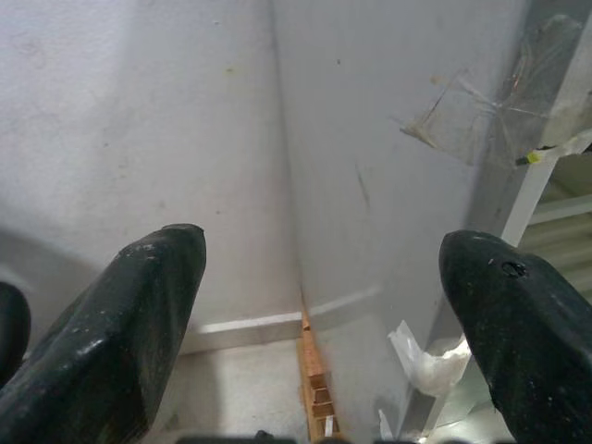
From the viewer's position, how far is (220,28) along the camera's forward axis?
19.15 inches

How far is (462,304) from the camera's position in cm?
8.9

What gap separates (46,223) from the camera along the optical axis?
641mm

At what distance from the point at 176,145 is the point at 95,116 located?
0.117 metres

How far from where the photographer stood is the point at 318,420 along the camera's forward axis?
75.4cm

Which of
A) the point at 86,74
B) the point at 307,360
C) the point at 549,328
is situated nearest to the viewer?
the point at 549,328

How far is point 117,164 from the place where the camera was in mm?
591

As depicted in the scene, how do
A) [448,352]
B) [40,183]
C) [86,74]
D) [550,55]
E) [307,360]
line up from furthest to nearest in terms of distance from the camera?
[307,360]
[40,183]
[86,74]
[448,352]
[550,55]

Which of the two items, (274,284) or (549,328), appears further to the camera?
(274,284)

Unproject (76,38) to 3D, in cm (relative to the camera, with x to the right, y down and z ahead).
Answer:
(-28.1, -23.5, 47.6)

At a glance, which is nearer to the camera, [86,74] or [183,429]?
[86,74]

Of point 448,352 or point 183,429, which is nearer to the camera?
point 448,352

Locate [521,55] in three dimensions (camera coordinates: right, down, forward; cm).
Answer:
(6.3, -4.7, 10.5)

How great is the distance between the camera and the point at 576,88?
0.357 ft

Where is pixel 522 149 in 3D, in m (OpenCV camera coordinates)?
(0.073, -0.024, 0.121)

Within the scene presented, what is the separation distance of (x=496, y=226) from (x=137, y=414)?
0.130 m

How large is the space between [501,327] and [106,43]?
1.837 feet

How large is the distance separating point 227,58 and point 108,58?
15.5cm

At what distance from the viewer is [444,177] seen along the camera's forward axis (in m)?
0.151

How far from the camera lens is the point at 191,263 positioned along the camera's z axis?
0.093 m

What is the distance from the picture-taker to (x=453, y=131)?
13.9cm

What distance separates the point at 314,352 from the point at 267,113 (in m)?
0.434

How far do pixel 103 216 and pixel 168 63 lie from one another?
0.974 ft
